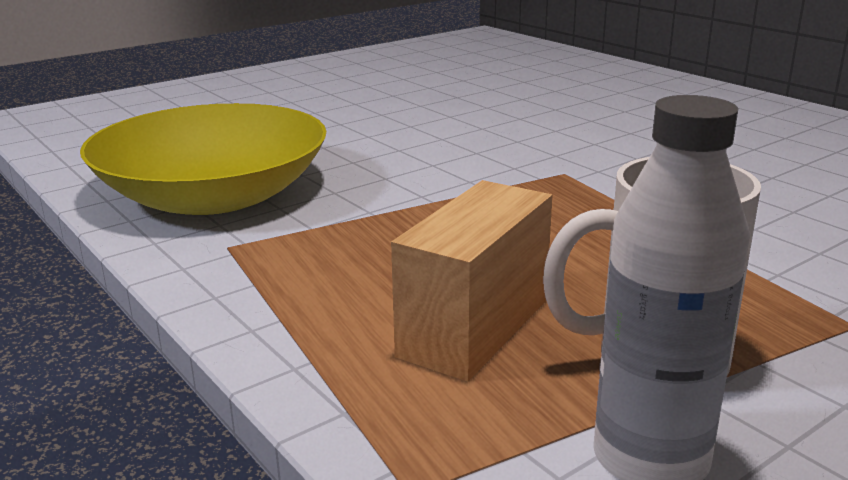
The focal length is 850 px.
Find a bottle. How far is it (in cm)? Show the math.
Location: (672, 298)
Opposite edges: (608, 282), (739, 295)
Apparent span = √((739 - 608)² + (295 - 282)²) = 132 px
Physical span ≈ 5.1 cm
Depth = focal length × physical span / apparent span = 850 × 5.1 / 132 = 32.8 cm
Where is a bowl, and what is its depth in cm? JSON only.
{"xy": [205, 155], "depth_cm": 72.8}
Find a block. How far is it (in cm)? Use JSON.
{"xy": [469, 277], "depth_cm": 41.5}
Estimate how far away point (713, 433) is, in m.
0.366
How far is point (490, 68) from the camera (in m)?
1.030
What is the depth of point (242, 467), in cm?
159.3
